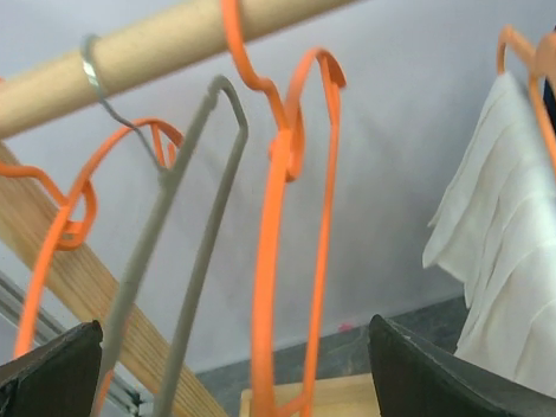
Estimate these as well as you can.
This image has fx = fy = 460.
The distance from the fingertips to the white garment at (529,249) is 259 mm.
